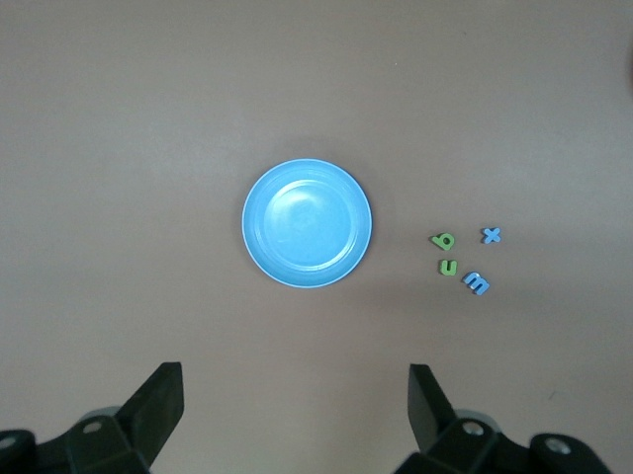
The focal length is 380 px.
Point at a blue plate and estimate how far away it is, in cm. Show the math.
Position in the image: (307, 217)
Endpoints: (261, 177), (352, 269)
Size in pixels = √((352 - 261)² + (269 - 177)²) = 129 px
Physical size ≈ 20.0 cm
Distance from the camera = focal length × physical size / size in pixels = 380 × 20.0 / 129 = 58.9 cm
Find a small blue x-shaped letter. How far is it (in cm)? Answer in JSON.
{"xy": [491, 234], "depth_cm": 60.2}
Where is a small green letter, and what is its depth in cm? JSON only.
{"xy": [445, 241], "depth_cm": 61.1}
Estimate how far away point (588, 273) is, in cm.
61.2
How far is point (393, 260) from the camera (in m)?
0.618
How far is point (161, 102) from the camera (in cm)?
59.7
